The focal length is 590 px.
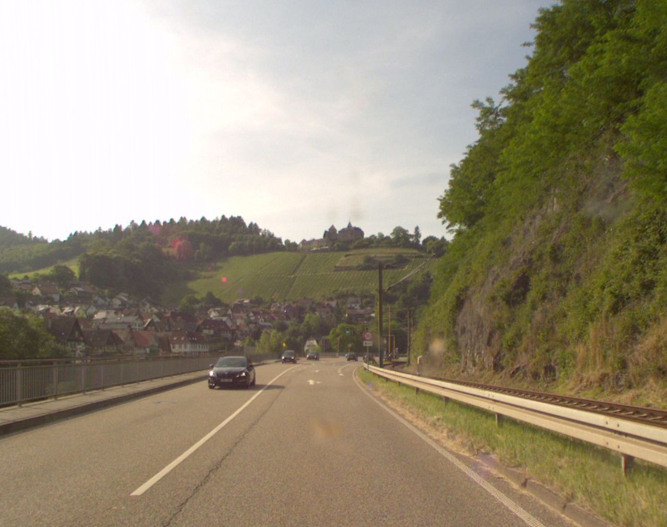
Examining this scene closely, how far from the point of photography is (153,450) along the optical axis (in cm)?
922

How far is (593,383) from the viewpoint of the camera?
2261cm

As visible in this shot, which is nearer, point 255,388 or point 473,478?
point 473,478

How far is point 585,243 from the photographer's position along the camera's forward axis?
91.8 ft

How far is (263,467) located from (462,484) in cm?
264

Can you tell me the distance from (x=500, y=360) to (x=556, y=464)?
28.8 meters

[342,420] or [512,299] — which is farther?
[512,299]

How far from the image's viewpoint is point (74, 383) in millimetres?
18901

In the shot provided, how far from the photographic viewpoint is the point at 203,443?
993cm

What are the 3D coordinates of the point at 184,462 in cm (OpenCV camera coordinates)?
(-214, 282, 807)

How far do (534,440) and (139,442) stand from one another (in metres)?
6.69

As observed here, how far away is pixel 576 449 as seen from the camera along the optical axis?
23.1 ft

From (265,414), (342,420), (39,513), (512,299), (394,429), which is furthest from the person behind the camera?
(512,299)

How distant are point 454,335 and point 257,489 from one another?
139ft

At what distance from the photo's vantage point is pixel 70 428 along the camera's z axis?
12.3 m

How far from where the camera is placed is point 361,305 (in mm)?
36846

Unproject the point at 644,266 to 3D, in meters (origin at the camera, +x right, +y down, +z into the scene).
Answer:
(11.17, 0.21, 21.83)

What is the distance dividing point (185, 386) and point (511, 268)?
1950cm

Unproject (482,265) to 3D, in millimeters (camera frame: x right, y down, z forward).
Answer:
(10604, 310, 43149)

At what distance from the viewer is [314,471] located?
7.42 meters

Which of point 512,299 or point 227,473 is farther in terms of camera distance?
point 512,299

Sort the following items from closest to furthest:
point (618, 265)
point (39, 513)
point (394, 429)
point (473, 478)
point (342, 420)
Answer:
point (39, 513) < point (473, 478) < point (394, 429) < point (342, 420) < point (618, 265)

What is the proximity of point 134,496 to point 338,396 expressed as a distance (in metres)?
15.1
